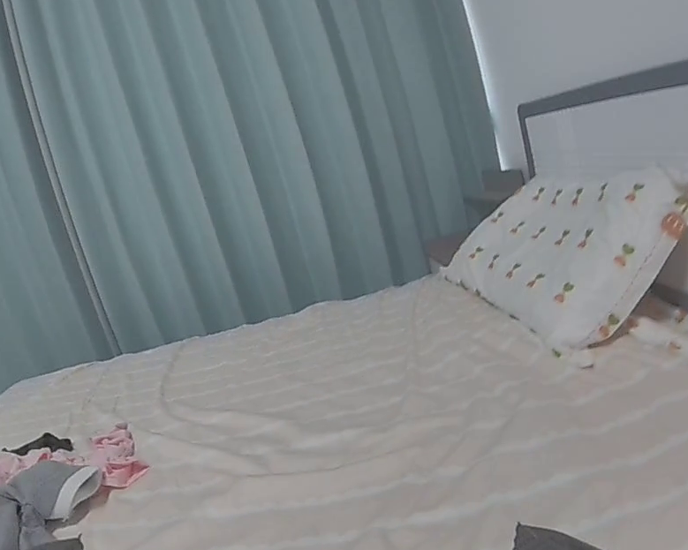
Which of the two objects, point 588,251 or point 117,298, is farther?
point 117,298

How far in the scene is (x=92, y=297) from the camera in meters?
1.696

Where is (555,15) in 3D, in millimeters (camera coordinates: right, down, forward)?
(537, -647, 1024)

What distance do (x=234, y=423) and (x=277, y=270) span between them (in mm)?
964

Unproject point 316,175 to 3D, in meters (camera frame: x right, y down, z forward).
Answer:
(-0.097, -0.367, 1.670)

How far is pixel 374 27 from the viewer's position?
157.8 cm

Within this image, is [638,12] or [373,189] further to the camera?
[373,189]

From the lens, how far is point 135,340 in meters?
1.747

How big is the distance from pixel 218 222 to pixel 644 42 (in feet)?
4.644

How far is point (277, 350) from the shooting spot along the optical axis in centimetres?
115.2

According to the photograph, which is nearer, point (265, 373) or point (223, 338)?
point (265, 373)

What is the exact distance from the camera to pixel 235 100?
5.206ft

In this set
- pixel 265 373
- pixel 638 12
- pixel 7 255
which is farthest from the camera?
pixel 7 255

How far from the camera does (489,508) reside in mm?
474

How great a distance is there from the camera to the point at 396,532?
47.0 centimetres

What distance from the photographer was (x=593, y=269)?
0.785 metres

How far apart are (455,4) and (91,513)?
187.5 centimetres

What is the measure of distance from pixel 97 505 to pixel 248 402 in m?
0.361

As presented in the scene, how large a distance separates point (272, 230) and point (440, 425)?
1.187 m

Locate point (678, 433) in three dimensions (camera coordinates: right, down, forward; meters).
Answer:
(0.434, 0.190, 0.498)

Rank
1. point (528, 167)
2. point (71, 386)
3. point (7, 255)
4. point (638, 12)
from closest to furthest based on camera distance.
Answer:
point (638, 12) < point (71, 386) < point (528, 167) < point (7, 255)

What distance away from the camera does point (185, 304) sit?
5.670 feet

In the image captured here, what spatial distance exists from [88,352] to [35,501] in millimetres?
1308
